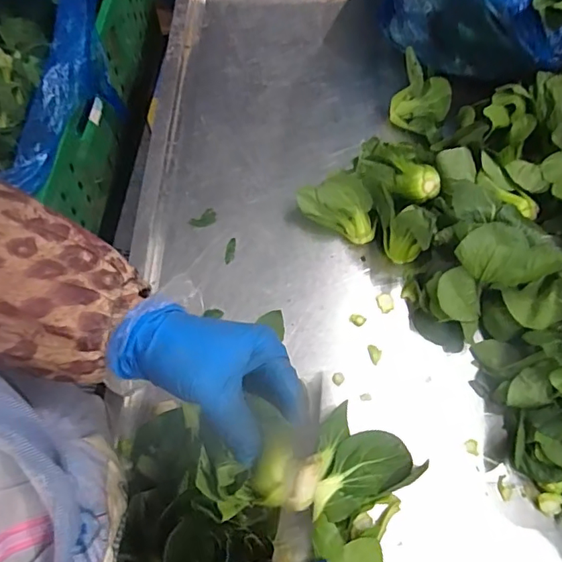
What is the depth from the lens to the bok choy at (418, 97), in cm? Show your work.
Edge pixels: (414, 52), (392, 125)
Actual span across the line of sight ≈ 9.0 cm
Apparent span = √((414 − 392)² + (125 − 52)²) = 76 px
Focal length ≈ 510 px
Depth = focal length × actual span / apparent span = 510 × 9.0 / 76 = 60.4 cm
